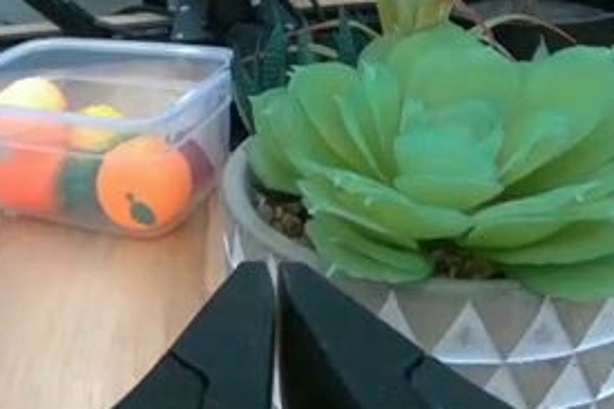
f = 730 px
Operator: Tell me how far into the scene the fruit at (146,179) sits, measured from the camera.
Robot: Its depth is about 408 millimetres.
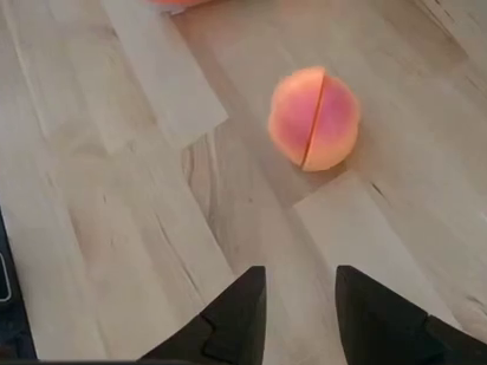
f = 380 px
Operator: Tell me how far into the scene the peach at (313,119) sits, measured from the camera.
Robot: Its depth is about 193 millimetres.
